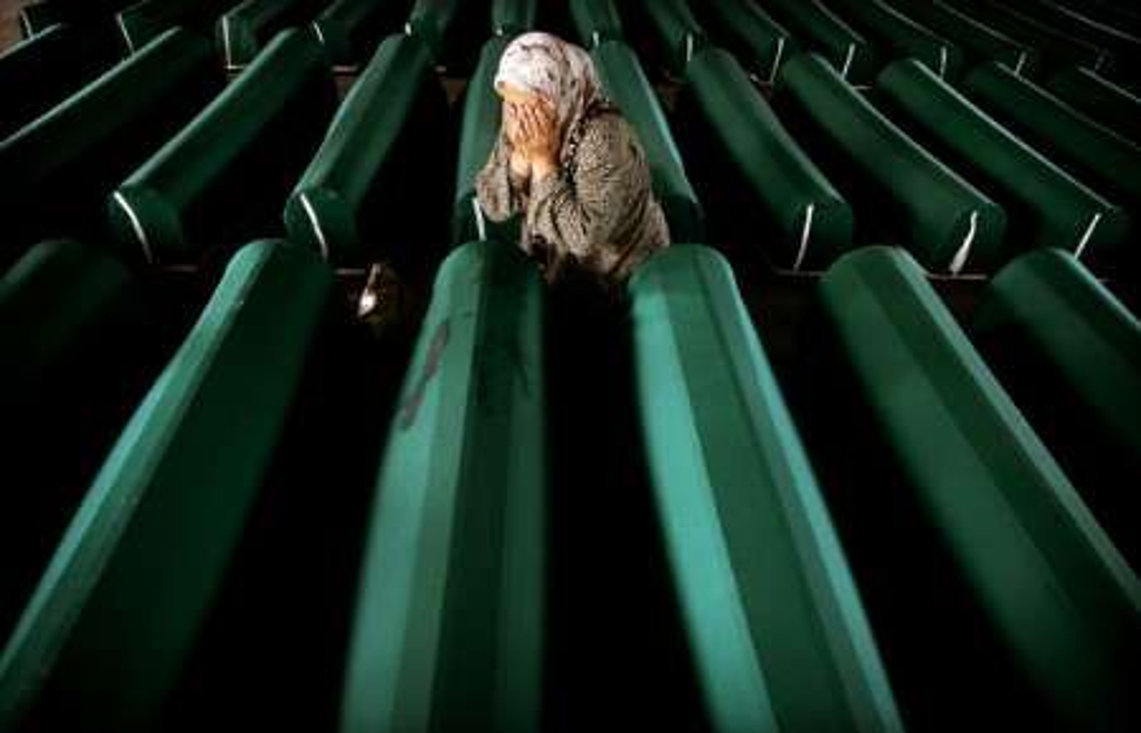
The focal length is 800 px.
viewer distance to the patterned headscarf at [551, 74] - 6.4 feet.
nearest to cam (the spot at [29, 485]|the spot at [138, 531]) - The spot at [138, 531].
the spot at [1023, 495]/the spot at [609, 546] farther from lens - The spot at [609, 546].
